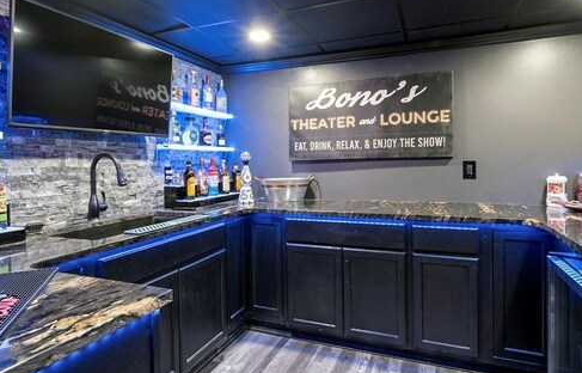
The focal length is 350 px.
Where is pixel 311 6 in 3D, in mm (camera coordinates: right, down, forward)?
(127, -1124, 2147)

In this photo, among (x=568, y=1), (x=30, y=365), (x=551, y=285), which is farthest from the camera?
(x=568, y=1)

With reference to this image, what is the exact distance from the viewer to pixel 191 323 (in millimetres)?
2101

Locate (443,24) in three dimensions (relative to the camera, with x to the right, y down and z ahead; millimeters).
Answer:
(1088, -1154, 2461)

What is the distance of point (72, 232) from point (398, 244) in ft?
6.37

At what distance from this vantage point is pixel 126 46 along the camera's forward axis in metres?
2.24

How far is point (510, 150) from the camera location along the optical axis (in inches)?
106

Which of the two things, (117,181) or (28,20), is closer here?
(28,20)

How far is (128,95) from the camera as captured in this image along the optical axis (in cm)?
229

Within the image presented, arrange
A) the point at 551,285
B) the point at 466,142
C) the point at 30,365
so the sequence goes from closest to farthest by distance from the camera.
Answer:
1. the point at 30,365
2. the point at 551,285
3. the point at 466,142

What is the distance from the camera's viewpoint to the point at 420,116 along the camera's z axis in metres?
2.88

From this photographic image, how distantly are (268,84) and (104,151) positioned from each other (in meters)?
1.64

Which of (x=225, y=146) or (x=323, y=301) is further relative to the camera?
(x=225, y=146)

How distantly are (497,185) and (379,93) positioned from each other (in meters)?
1.18

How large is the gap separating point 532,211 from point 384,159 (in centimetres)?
112

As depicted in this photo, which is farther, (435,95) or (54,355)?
(435,95)

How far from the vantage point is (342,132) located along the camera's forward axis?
3.11m

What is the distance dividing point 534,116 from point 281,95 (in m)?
2.06

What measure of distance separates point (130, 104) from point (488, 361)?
2.78m

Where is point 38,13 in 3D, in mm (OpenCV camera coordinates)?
(-1276, -875, 1731)

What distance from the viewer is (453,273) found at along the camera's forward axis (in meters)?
2.23

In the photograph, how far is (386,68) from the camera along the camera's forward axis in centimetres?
298

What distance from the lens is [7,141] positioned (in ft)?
5.93
